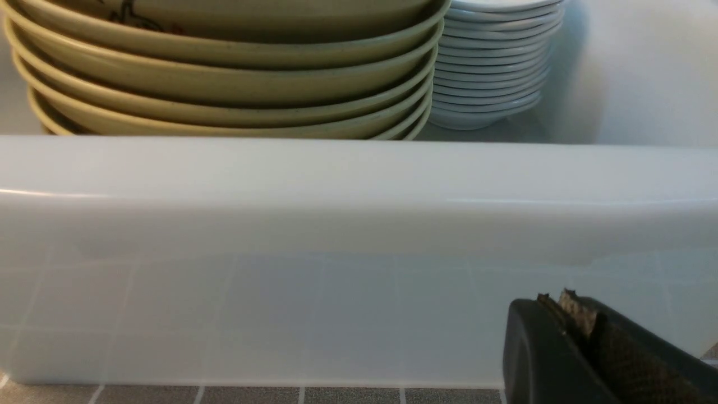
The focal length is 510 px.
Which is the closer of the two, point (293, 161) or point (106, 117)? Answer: point (293, 161)
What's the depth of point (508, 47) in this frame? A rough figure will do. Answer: 0.36 m
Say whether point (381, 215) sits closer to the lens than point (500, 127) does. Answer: yes
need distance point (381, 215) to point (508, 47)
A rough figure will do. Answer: 0.28 m
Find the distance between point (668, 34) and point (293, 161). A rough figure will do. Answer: 0.26 m
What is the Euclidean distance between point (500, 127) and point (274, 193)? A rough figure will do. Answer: 0.34 m
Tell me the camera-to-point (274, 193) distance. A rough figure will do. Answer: 0.12 m
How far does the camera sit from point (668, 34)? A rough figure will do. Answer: 0.28 m
